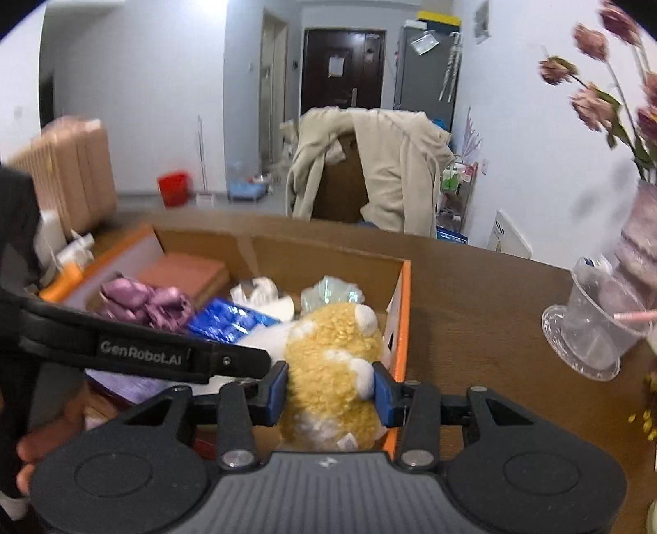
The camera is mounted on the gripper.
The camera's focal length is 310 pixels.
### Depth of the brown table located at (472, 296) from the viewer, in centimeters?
The camera is 38.1 centimeters from the brown table located at (472, 296).

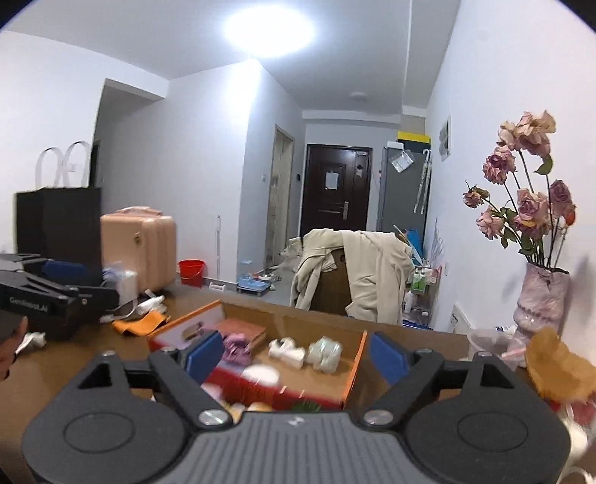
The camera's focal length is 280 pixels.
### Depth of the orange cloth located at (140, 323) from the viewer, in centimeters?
The camera is 56.0 centimeters from the orange cloth located at (140, 323).

